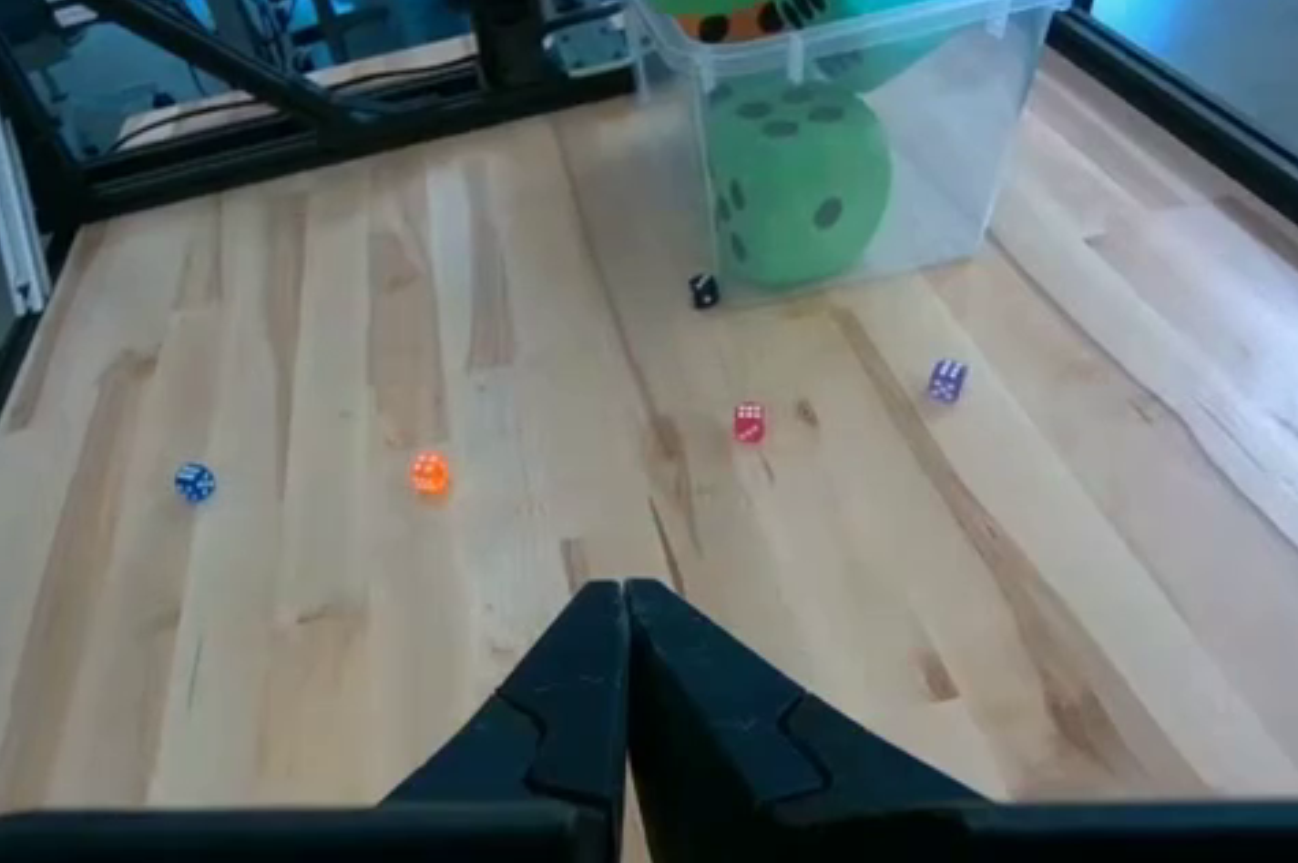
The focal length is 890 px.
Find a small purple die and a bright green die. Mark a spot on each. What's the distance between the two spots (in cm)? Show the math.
Small purple die: pixel (949, 375), depth ≈ 41.0 cm
Bright green die: pixel (796, 146), depth ≈ 41.8 cm
Difference across the image ≈ 12.9 cm
Depth difference = 41.8 − 41.0 = 0.8 cm
Distance = √(difference across the image² + depth difference²) = √(12.9² + 0.8²) = 12.9 cm
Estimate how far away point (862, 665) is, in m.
0.334
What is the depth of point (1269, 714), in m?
0.296
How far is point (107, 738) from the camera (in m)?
0.369
